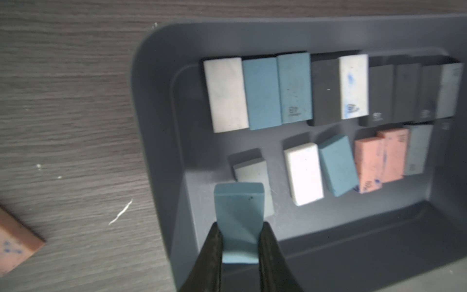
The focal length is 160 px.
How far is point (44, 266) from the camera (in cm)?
11.7
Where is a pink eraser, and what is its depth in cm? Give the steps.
Pixel: (396, 136)
Edge pixels: (392, 129), (397, 179)
Size in the image = sqrt((397 - 392)^2 + (179 - 129)^2) = 50 px
Real size ≈ 4.8 cm
Distance = focal length * real size / size in the image = 160 * 4.8 / 50 = 15.4 cm
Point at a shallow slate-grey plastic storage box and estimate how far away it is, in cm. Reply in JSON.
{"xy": [357, 242], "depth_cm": 16.5}
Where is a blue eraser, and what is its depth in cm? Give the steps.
Pixel: (260, 69)
Edge pixels: (246, 95), (279, 91)
Size in the image = sqrt((279 - 246)^2 + (95 - 91)^2) = 33 px
Real size ≈ 2.3 cm
Distance = focal length * real size / size in the image = 160 * 2.3 / 33 = 11.2 cm
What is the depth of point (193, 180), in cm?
12.6
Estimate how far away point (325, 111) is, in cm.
12.3
